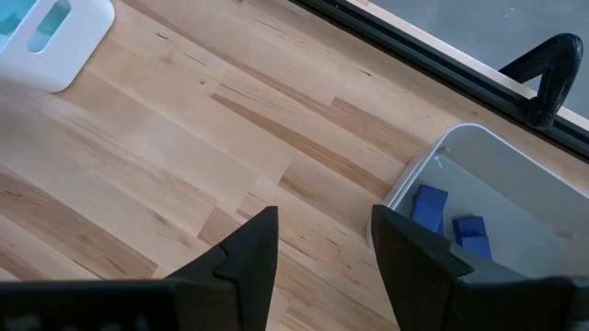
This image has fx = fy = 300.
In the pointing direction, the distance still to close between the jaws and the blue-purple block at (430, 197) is 160 mm.
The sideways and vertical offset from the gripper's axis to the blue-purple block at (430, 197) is 113 mm right and 72 mm down.
